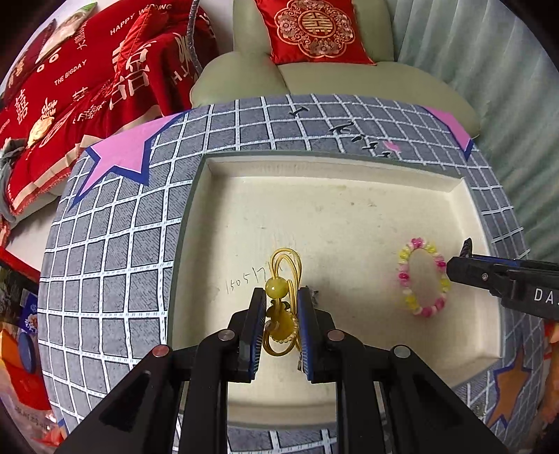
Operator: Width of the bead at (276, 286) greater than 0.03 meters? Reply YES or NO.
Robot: NO
